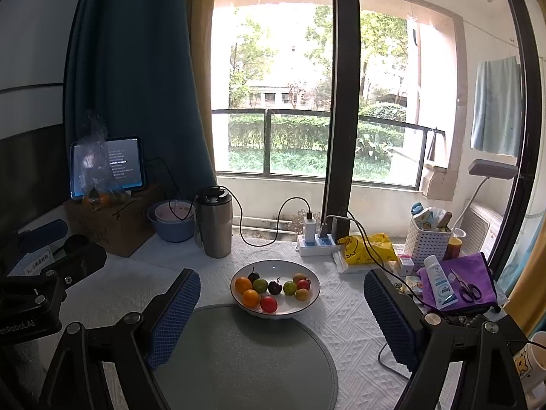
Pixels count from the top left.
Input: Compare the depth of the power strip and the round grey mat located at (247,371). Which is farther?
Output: The power strip
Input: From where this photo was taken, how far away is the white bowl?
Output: 16.9 inches
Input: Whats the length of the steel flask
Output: 7.1 inches
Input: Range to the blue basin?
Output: 22.2 inches
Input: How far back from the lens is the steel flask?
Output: 20.8 inches
